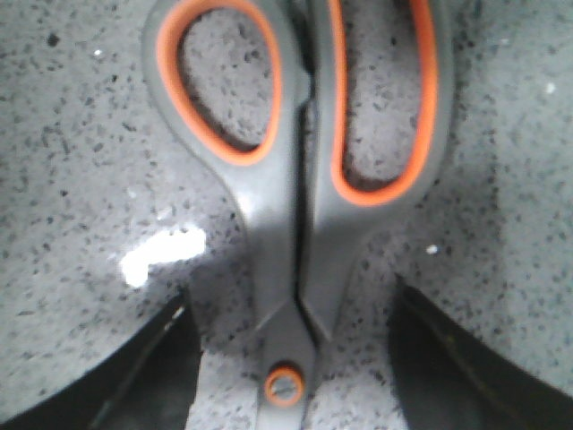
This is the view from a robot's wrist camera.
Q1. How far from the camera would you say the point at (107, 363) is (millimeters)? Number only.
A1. 84

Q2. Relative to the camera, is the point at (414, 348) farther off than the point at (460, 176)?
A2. No

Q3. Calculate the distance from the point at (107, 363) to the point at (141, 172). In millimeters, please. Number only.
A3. 53

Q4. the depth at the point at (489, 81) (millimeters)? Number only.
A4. 114

